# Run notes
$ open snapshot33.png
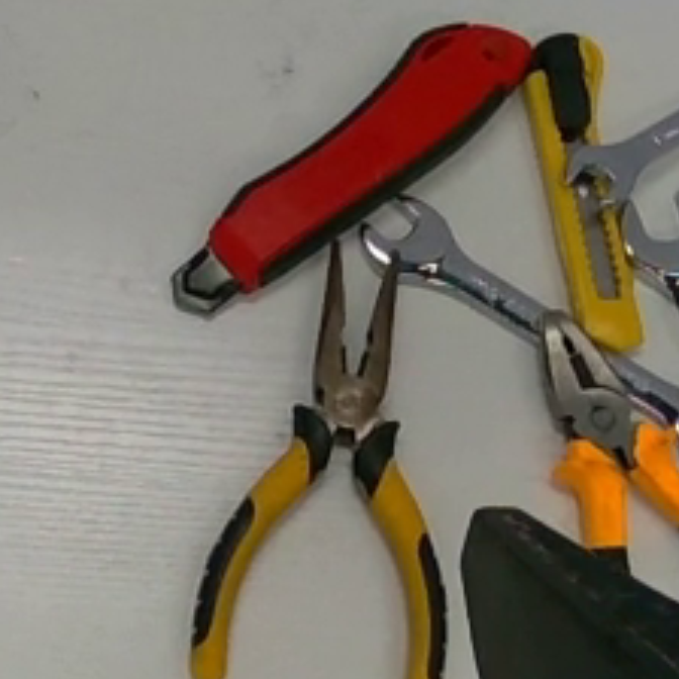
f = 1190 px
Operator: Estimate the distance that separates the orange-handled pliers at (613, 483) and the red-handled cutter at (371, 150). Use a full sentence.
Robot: The distance of the orange-handled pliers at (613, 483) from the red-handled cutter at (371, 150) is about 0.140m.
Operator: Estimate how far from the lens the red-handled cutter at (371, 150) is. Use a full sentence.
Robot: Seen from the camera, the red-handled cutter at (371, 150) lies at a depth of 0.416m.
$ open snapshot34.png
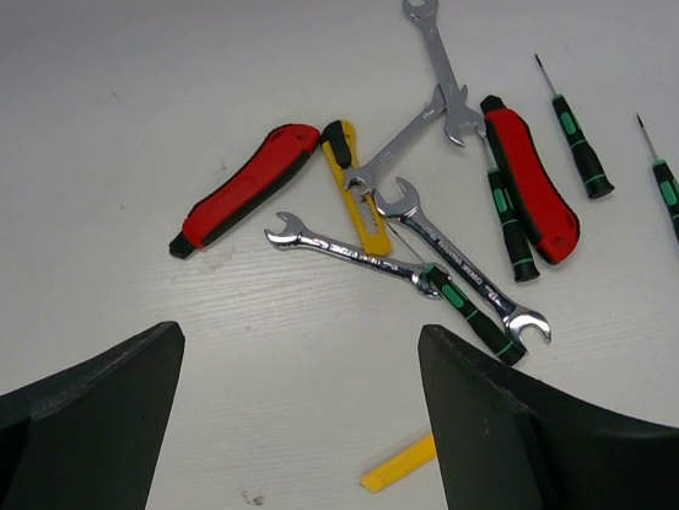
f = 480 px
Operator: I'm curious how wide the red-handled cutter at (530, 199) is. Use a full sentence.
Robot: From the image, the width of the red-handled cutter at (530, 199) is estimated at 0.034m.
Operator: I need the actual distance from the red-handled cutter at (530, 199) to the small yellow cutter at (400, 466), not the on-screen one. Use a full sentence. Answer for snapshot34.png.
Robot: The 3D distance between the red-handled cutter at (530, 199) and the small yellow cutter at (400, 466) comes to 0.230m.
